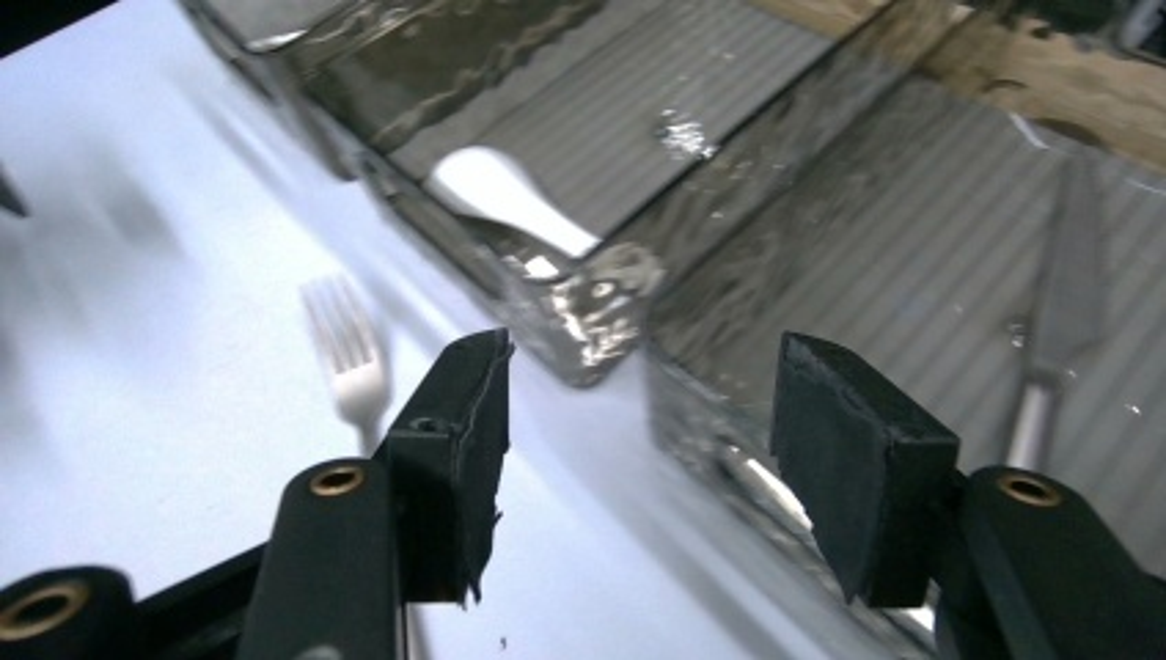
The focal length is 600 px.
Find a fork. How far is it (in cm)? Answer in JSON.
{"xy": [345, 342], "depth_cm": 26.0}
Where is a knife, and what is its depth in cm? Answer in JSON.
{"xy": [1071, 292], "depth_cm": 22.6}
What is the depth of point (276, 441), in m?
0.241
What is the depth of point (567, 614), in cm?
19.4
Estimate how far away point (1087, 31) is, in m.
0.252
